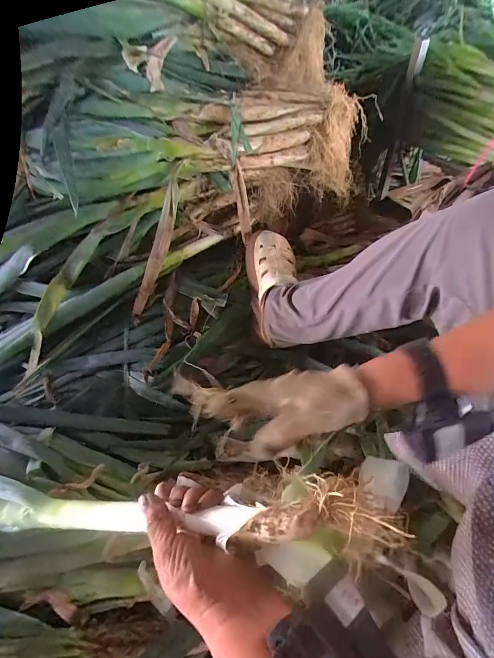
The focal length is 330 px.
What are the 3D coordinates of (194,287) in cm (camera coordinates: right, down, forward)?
(-11.4, -8.8, 71.1)

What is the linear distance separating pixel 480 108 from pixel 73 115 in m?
0.893

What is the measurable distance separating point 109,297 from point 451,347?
626 mm

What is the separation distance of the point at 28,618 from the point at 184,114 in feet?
2.766

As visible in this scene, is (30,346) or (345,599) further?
(30,346)

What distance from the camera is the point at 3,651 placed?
0.411 metres

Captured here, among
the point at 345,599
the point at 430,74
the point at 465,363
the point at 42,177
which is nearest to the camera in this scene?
the point at 345,599

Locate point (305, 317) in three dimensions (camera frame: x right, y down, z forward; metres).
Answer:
(0.106, -0.022, 0.595)

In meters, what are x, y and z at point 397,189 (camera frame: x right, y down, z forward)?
(0.521, -0.484, 1.146)

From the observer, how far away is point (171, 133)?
0.649 meters

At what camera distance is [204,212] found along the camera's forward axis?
752 mm

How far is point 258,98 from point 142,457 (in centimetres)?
74.0

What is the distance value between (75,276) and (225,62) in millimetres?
570

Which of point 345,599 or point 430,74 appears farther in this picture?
point 430,74

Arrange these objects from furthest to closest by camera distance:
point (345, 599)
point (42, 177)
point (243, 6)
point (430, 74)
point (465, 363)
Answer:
1. point (430, 74)
2. point (243, 6)
3. point (42, 177)
4. point (465, 363)
5. point (345, 599)

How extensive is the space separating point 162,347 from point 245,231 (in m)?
0.311

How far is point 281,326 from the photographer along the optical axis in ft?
2.100

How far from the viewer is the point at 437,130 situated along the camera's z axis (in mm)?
838

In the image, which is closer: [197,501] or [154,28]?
[197,501]

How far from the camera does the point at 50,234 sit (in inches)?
25.05

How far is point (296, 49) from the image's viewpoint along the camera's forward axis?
74.3 centimetres

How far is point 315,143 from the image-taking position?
65.7 centimetres

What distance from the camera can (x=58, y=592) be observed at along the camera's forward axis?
44.7 cm
